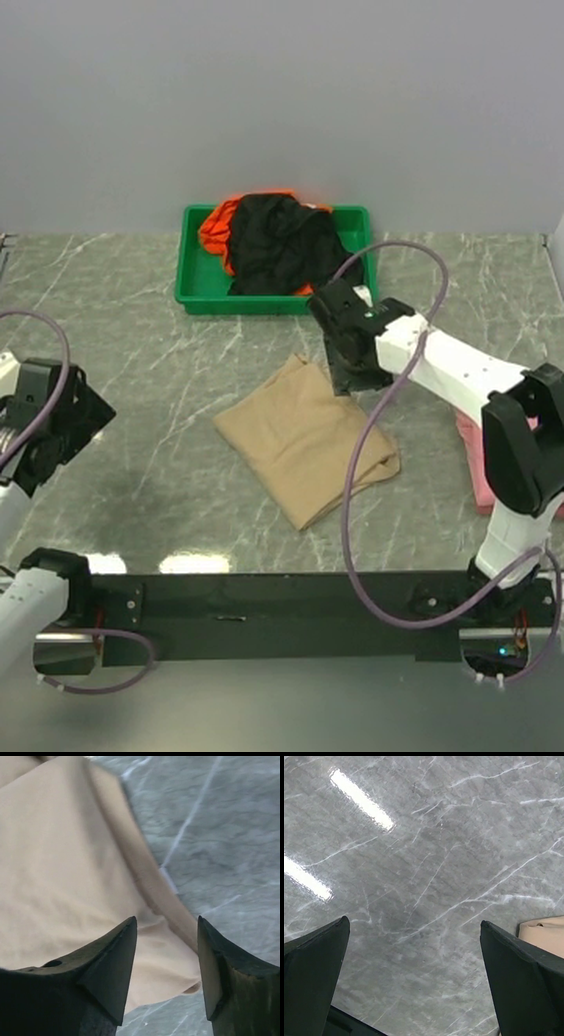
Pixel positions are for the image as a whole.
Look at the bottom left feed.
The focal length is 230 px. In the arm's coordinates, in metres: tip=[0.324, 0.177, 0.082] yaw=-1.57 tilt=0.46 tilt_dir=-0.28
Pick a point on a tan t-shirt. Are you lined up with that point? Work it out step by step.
Tan t-shirt: at (53, 884)
Where the gripper would land: (159, 882)
Error right in the picture ≈ -0.092 m
Error up in the picture ≈ 0.005 m
Picture right, in the arm's axes = (cos(yaw), sin(yaw)) = (cos(-1.57), sin(-1.57)) = (0.001, -1.000)
Picture up, in the arm's axes = (-sin(yaw), cos(yaw)) = (1.000, 0.001)
Move = error right × picture right + error up × picture up = -0.092 × (0.001, -1.000) + 0.005 × (1.000, 0.001) = (0.005, 0.092) m
Goal = tip + move = (0.324, 0.177) + (0.005, 0.092) = (0.329, 0.269) m
Distance to move = √(0.005² + 0.092²) = 0.092 m
Lined up (within 0.02 m)? 0.092 ≥ 0.02, so no
